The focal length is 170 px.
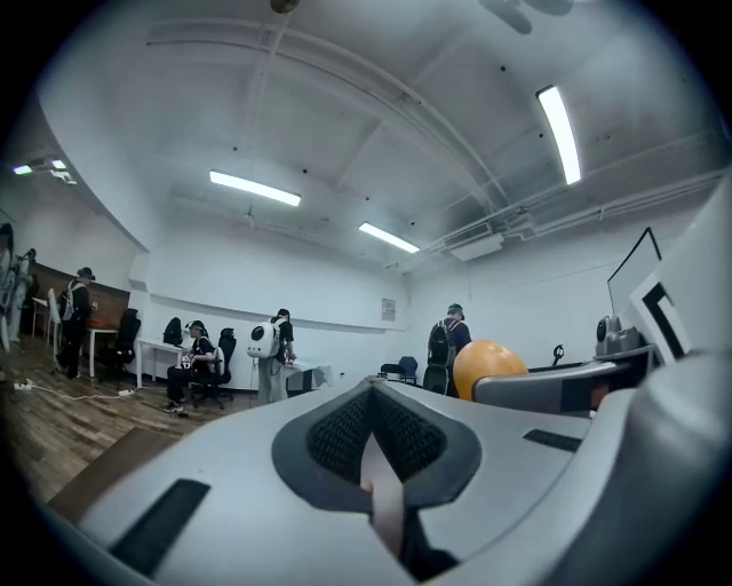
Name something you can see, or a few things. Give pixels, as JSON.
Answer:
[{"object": "food", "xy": [491, 370]}]

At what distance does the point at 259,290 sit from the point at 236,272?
59.1 cm

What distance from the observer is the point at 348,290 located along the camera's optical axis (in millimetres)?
4302

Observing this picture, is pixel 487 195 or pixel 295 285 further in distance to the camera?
pixel 295 285

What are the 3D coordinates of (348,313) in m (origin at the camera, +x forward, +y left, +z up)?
(4.205, 0.535, -0.462)

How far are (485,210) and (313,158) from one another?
10.122 feet

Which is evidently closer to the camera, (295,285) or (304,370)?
(304,370)

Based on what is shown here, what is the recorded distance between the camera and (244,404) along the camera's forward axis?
87.23 inches

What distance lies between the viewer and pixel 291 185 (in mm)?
2606

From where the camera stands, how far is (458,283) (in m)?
3.945

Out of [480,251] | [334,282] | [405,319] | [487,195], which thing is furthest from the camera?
[405,319]

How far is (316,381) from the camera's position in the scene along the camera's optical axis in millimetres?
3181

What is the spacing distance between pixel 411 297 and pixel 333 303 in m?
2.401

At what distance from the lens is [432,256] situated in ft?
15.505

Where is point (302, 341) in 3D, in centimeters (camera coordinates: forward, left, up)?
(354.0, 146.2, -102.8)

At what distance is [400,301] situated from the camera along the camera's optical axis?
514.8 cm

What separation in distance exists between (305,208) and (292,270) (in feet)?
4.453

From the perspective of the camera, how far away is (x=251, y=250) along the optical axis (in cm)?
319.5
